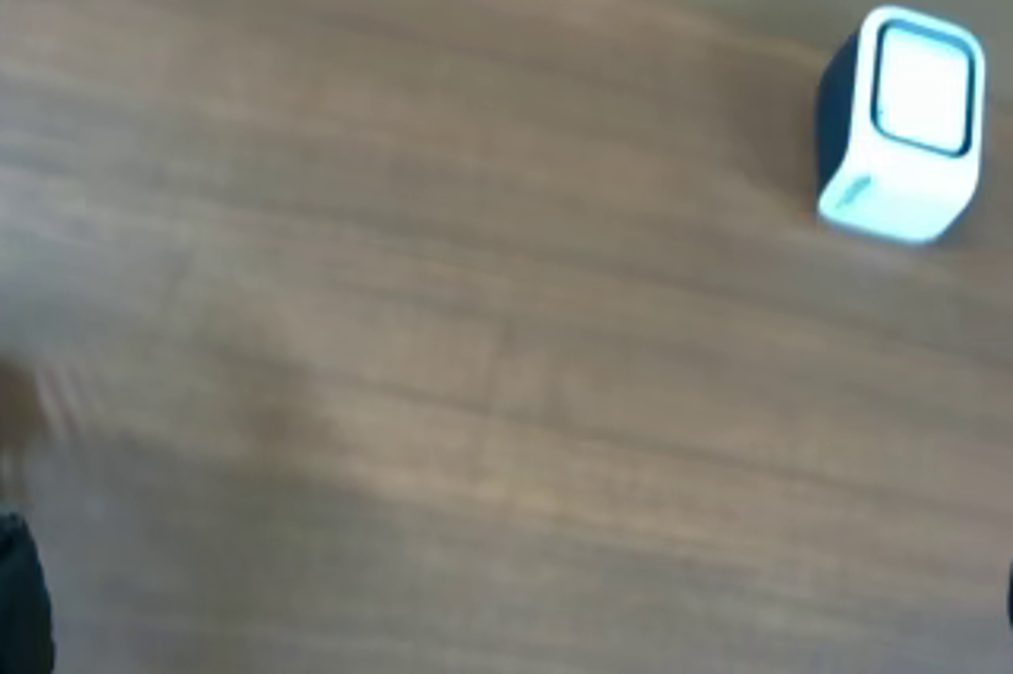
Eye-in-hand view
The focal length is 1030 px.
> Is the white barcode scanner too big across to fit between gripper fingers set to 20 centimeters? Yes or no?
No
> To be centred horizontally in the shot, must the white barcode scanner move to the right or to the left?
left
